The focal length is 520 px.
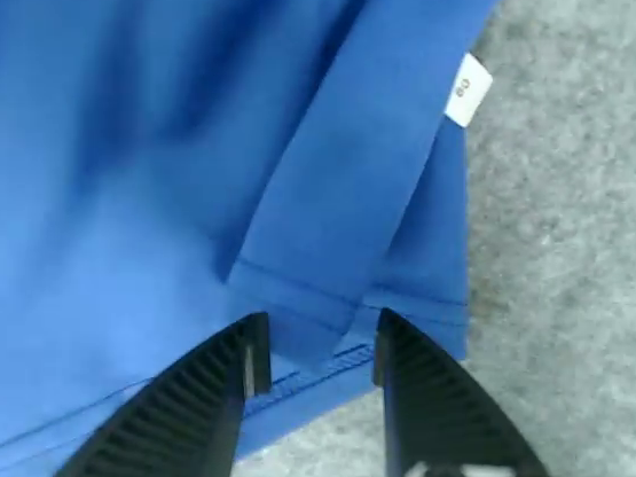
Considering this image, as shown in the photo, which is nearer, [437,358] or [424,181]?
[437,358]

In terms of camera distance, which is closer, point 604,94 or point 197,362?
point 197,362

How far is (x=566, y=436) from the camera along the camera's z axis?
0.585 feet

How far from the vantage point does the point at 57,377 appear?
0.15 meters

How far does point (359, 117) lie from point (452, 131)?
0.089ft

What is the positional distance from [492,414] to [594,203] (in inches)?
3.37

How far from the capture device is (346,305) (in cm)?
13.8

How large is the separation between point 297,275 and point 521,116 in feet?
0.25

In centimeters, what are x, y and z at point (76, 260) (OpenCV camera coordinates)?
(-6.6, 0.6, 13.9)

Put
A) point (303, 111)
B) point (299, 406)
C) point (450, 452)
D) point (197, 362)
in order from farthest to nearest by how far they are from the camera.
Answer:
point (299, 406)
point (303, 111)
point (197, 362)
point (450, 452)

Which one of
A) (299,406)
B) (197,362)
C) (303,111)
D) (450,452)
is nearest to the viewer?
(450,452)

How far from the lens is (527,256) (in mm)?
157

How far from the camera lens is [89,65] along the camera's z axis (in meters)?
0.12

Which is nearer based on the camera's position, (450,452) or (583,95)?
(450,452)

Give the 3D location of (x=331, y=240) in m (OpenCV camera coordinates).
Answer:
(0.004, 0.000, 0.134)

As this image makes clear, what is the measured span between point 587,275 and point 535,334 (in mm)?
23

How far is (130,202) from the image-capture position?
136 mm

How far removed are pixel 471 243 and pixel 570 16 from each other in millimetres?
64

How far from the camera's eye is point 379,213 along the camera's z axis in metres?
0.13

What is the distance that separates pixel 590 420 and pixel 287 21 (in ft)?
0.52

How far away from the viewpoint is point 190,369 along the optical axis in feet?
0.35

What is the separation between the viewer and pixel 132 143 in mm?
132

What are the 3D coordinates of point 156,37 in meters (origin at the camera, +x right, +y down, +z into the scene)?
(-0.040, -0.049, 0.126)
